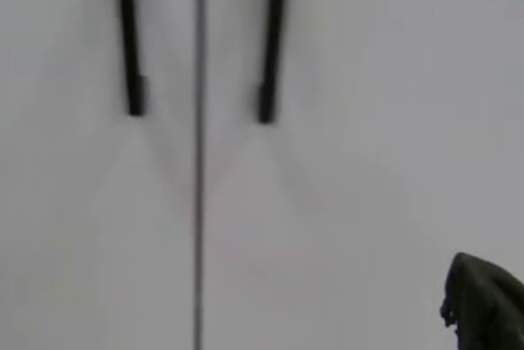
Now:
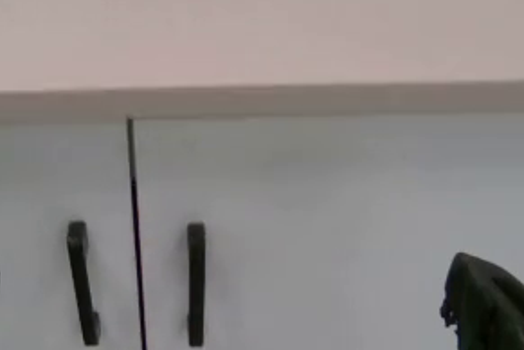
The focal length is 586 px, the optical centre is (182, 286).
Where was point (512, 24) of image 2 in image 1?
out of view
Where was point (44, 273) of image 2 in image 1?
[85, 4]
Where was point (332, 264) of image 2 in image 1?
[445, 5]
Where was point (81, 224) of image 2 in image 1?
out of view
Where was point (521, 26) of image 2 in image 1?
out of view
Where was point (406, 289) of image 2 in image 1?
out of view
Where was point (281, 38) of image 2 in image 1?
out of view
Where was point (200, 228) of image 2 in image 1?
out of view
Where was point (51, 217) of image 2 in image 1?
out of view
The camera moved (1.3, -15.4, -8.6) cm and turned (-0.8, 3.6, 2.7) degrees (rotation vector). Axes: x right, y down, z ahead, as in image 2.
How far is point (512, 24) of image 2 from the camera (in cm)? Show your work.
Match in image 1: out of view, so can't triangulate
Depth ≈ 42.8 cm
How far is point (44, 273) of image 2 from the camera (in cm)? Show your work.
Match in image 1: (85, 4)
Lens distortion: small
Corrected for the turn = (85, 4) rotated by (0.8, -3.6, -2.7) degrees = (32, -4)
Parallax in y = -4 - 273 = -277 px
Pixels from centre = -4 - 286 = -290 px
Depth = (focal length * move down - pixels from centre * move ahead) / parallax = (586 * (-15.4) - (-290) * (-8.6)) / (-277) = (-9024.4 - 2494) / (-277) = -11518.4 / (-277) = 41.6 cm
